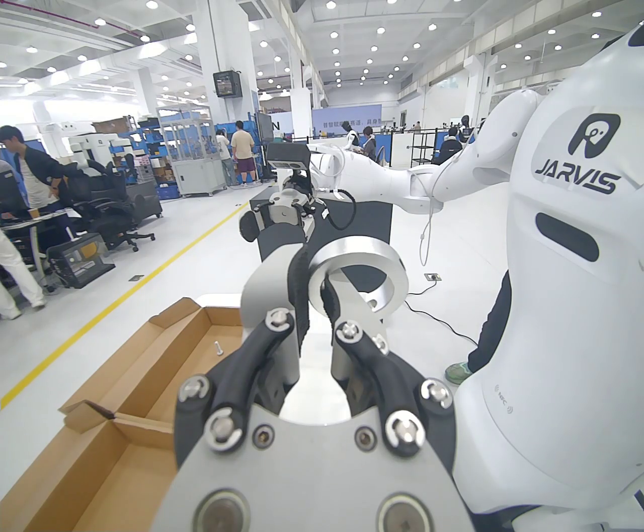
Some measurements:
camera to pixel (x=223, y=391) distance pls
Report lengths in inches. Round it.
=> roughly 3 inches
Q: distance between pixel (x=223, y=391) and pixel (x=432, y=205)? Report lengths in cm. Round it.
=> roughly 63 centimetres
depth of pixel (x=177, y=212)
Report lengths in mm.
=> roughly 4810 millimetres
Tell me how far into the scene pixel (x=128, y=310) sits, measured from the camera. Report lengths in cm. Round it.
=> roughly 203 centimetres
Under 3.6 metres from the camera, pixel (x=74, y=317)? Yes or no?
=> yes
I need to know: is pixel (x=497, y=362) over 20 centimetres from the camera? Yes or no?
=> yes
